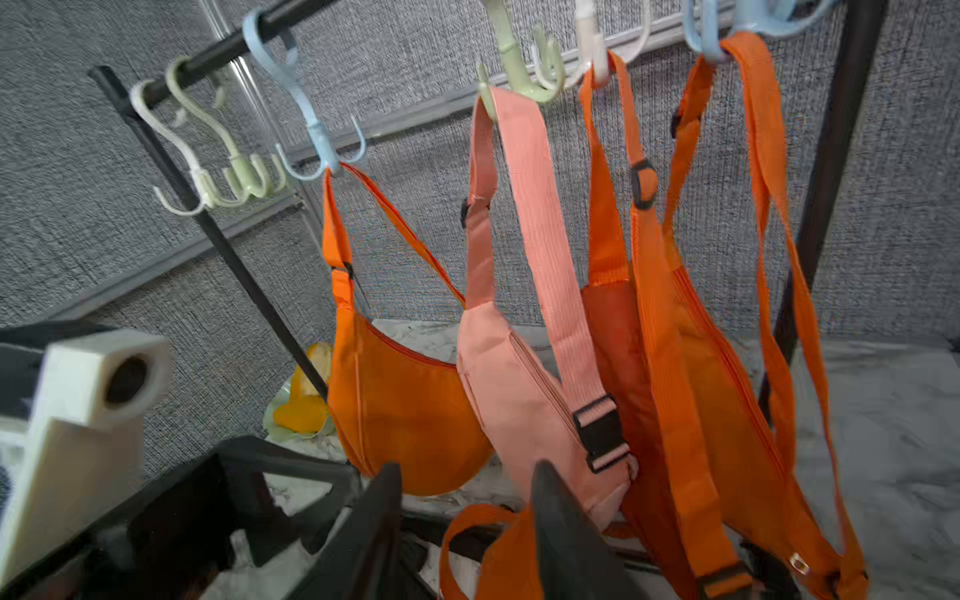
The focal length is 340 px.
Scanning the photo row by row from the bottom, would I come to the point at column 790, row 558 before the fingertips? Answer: Yes.
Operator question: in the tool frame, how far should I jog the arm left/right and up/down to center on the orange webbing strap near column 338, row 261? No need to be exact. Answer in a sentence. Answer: To center the orange webbing strap near column 338, row 261 on the tool axis, the gripper moves 128 mm left and 33 mm down.
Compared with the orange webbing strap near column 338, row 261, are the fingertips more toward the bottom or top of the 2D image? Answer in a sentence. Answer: The fingertips are nearer the bottom of the 2D image than the orange webbing strap near column 338, row 261.
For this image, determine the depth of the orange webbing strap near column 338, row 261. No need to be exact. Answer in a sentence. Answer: The orange webbing strap near column 338, row 261 has a depth from the camera of 325 mm.
